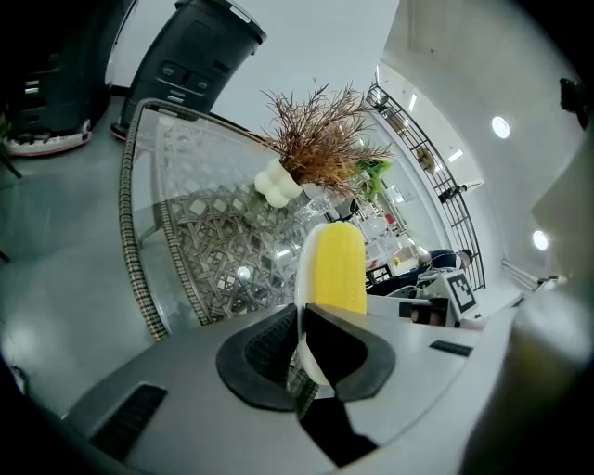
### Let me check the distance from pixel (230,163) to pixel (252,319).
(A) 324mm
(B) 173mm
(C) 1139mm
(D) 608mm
A

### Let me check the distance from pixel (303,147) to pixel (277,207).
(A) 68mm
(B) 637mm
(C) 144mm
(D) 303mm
C

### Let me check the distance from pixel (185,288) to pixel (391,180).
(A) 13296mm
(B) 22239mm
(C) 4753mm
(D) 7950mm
C

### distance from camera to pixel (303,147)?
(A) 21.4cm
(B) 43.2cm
A

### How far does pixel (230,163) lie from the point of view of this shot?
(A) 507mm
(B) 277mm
B

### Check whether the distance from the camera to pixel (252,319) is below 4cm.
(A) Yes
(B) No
B

